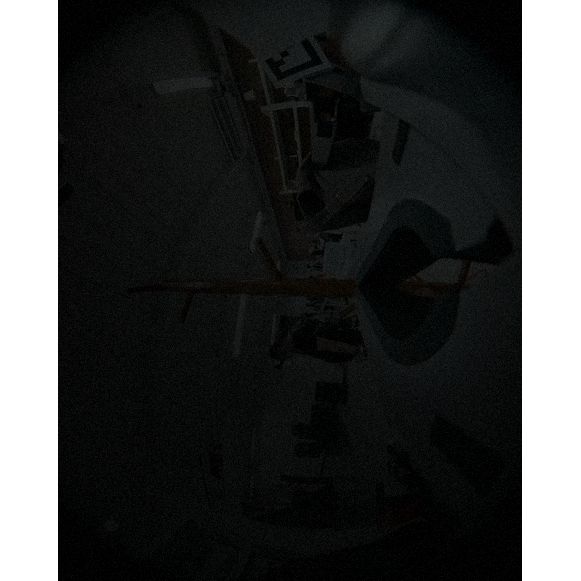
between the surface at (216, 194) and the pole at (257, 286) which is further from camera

The surface at (216, 194) is the farther one.

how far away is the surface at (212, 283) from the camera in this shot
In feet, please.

Approximately 0.8 ft.

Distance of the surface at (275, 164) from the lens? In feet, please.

Roughly 9.7 ft.

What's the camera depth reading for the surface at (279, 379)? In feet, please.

I'd say 11.6 ft.

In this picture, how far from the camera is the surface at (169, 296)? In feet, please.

Close to 3.8 ft.

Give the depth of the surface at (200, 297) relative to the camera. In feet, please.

I'd estimate 6.2 ft.

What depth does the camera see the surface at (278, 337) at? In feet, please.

Roughly 15.4 ft.

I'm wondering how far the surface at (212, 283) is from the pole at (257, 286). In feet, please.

I get 0.3 ft.

